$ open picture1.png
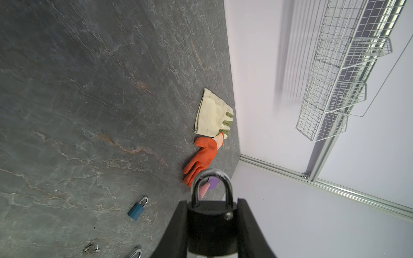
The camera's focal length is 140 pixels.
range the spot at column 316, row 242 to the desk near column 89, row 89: 36 inches
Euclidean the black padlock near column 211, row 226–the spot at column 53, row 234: 10 inches
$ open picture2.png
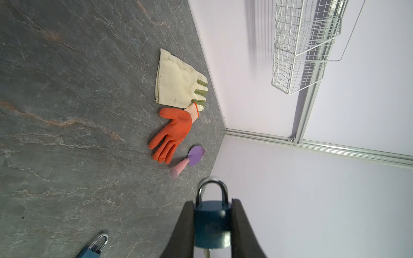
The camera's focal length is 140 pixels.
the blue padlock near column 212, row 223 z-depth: 3 inches
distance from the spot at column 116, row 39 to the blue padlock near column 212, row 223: 13 inches
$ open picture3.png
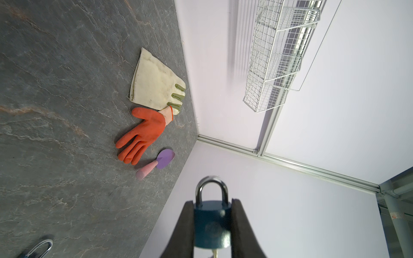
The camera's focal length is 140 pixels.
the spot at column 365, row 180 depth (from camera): 28 inches
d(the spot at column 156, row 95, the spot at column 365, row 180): 41 inches
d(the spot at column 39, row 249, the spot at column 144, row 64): 15 inches
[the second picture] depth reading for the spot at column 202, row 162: 26 inches
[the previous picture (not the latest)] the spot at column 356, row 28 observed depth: 14 inches
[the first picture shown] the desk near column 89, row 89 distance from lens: 8 inches
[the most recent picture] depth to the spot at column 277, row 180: 31 inches
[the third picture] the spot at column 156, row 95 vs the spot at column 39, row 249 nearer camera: The spot at column 39, row 249
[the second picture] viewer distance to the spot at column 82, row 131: 10 inches
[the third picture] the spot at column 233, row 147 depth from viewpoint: 35 inches
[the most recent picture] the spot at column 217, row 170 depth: 32 inches
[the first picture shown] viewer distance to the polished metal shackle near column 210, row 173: 4 inches
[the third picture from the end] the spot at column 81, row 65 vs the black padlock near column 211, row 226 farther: The spot at column 81, row 65
